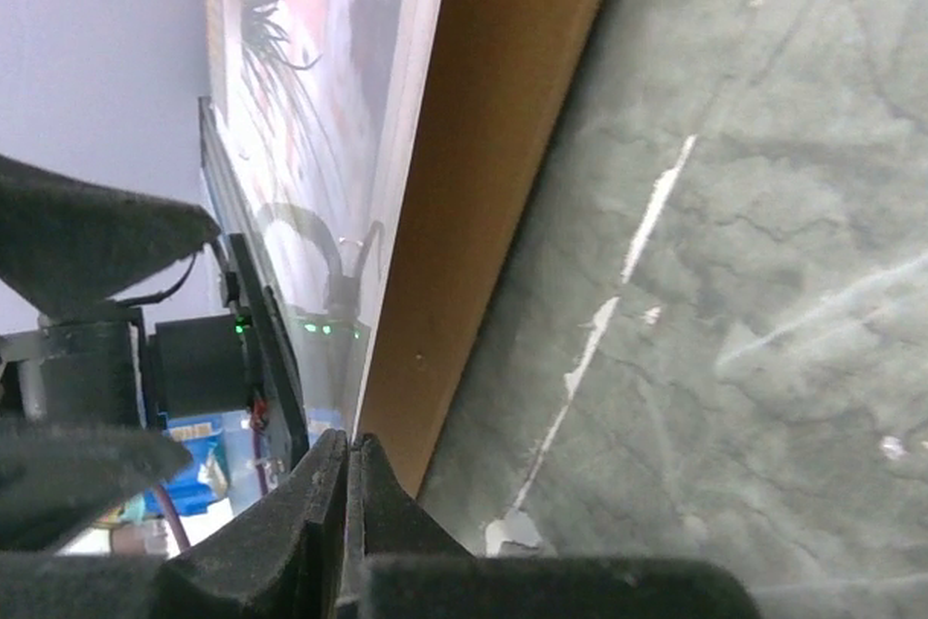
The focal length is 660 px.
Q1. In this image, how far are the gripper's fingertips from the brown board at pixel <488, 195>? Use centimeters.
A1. 6.2

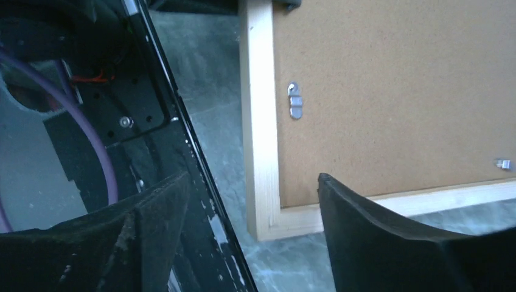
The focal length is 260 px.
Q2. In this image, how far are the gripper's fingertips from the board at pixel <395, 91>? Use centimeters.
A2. 16.7

